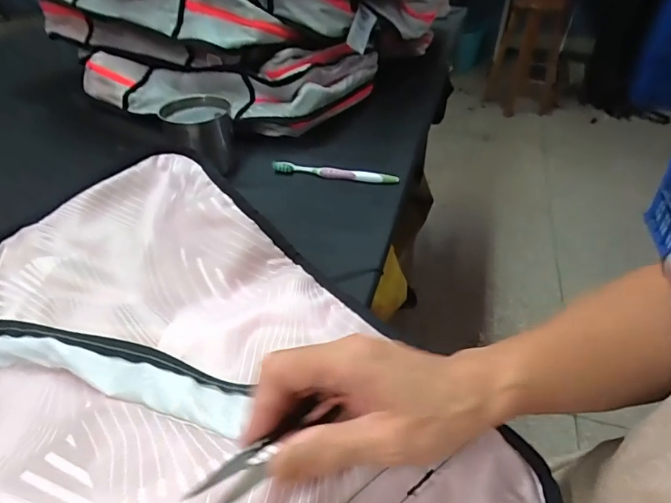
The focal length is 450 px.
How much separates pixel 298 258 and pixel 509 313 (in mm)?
1300

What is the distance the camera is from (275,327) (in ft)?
1.194

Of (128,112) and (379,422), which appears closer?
(379,422)

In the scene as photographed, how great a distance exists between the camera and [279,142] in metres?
0.744

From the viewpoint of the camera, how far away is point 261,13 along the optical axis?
0.685 m

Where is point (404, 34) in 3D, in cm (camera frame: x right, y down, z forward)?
(11.9, -37.1, 76.4)

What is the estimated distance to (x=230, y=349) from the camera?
14.02 inches

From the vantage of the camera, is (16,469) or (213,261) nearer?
(16,469)

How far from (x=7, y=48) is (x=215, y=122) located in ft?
1.939

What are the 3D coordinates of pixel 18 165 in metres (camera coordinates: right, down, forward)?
(-0.434, -0.117, 0.612)

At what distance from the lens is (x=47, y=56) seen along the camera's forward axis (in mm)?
904

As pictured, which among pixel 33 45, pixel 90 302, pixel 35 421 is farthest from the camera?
pixel 33 45

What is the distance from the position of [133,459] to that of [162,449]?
1.7 centimetres

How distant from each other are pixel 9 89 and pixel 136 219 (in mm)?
743

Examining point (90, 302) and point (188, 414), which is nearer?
point (188, 414)

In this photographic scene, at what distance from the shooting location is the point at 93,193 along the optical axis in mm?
451

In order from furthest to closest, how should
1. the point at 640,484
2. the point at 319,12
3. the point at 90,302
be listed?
the point at 319,12 → the point at 90,302 → the point at 640,484

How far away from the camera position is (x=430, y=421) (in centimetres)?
21.8

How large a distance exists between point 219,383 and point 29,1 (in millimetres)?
900

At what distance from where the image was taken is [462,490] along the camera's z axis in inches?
10.45

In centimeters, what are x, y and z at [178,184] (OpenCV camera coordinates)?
(-16.1, -6.9, 46.0)

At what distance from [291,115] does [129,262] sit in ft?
1.211

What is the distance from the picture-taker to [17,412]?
12.26 inches
